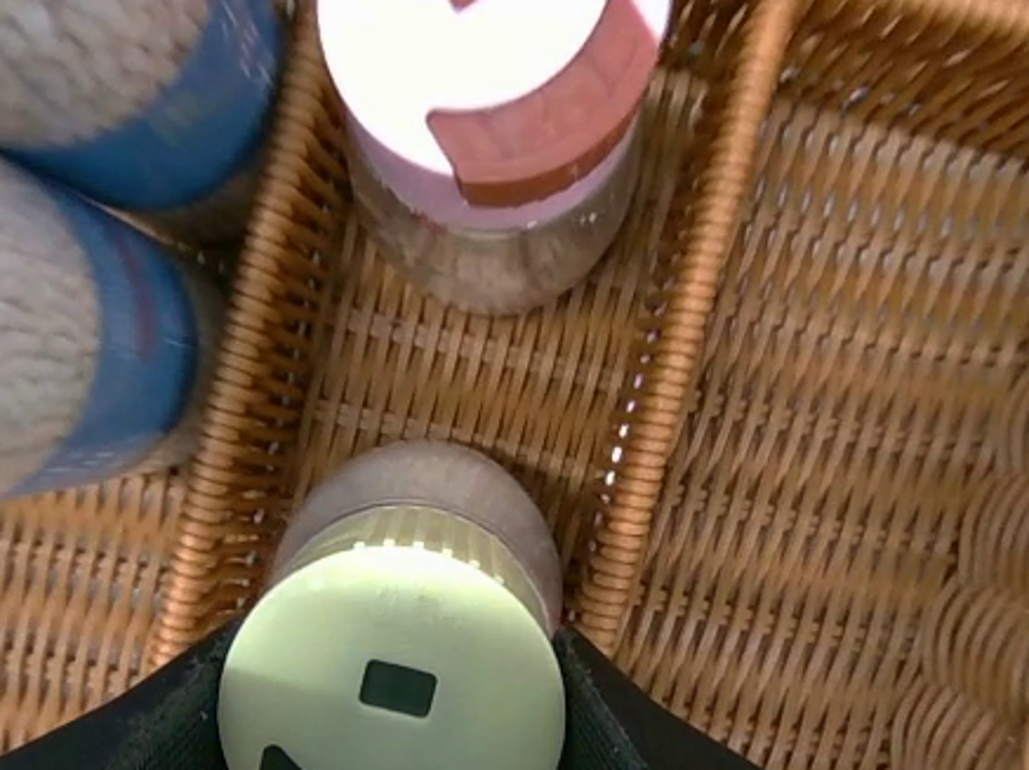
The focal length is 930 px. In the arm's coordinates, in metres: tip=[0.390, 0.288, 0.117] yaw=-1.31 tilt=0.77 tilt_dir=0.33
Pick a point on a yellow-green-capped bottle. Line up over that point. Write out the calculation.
Yellow-green-capped bottle: pixel (389, 695)
Spot straight below the gripper: (398, 644)
Gap right in the image ≈ 0.002 m
Gap up in the image ≈ 0.000 m
Image right, in the arm's axes = (cos(yaw), sin(yaw)) = (cos(-1.31), sin(-1.31)) = (0.258, -0.966)
Image up, in the arm's axes = (-sin(yaw), cos(yaw)) = (0.966, 0.258)
Move = gap right × image right + gap up × image up = 0.002 × (0.258, -0.966) + 0.000 × (0.966, 0.258) = (0.001, -0.002) m
New position = tip + move = (0.390, 0.288) + (0.001, -0.002) = (0.391, 0.286) m
Length of the move = √(0.001² + (-0.002)²) = 0.002 m
Lined up already (within 0.02 m)? 0.002 < 0.02, so yes
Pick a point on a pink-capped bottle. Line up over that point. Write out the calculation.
Pink-capped bottle: pixel (493, 71)
Spot straight below the gripper: (398, 644)
Gap right in the image ≈ 0.015 m
Gap up in the image ≈ 0.081 m
Image right, in the arm's axes = (cos(yaw), sin(yaw)) = (cos(-1.31), sin(-1.31)) = (0.258, -0.966)
Image up, in the arm's axes = (-sin(yaw), cos(yaw)) = (0.966, 0.258)
Move = gap right × image right + gap up × image up = 0.015 × (0.258, -0.966) + 0.081 × (0.966, 0.258) = (0.082, 0.006) m
New position = tip + move = (0.390, 0.288) + (0.082, 0.006) = (0.472, 0.294) m
Length of the move = √(0.082² + 0.006²) = 0.082 m
Lined up already (within 0.02 m)? 0.082 ≥ 0.02, so no
